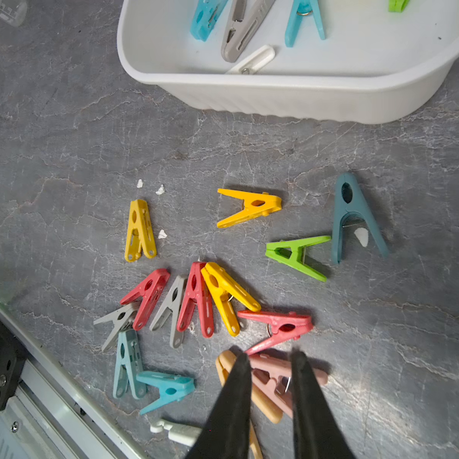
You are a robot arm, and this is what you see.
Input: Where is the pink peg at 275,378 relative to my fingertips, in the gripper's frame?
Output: 6 millimeters to the right, 78 millimeters down and 50 millimeters forward.
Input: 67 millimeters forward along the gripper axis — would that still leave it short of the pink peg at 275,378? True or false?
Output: False.
